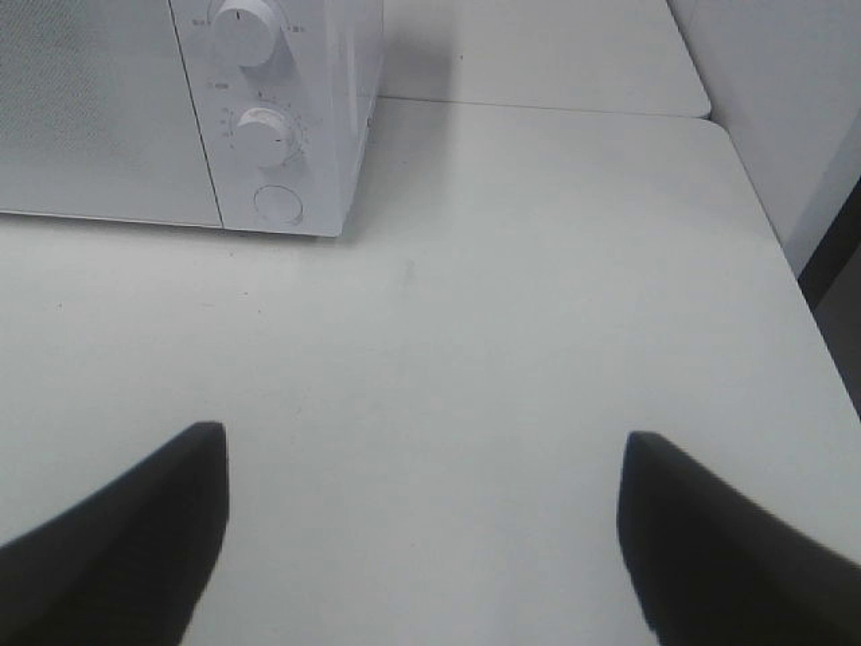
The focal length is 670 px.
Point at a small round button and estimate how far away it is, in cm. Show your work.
Location: (276, 202)
Edge pixels: (254, 205), (302, 205)
Apparent size = 302 − 254 = 48 px
Physical size ≈ 3.5 cm
Distance from the camera = focal length × physical size / apparent size = 670 × 3.5 / 48 = 48.9 cm
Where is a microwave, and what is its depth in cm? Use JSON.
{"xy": [193, 113], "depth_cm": 44.4}
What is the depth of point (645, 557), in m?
0.111
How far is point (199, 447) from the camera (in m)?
0.102
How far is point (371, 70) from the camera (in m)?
0.609
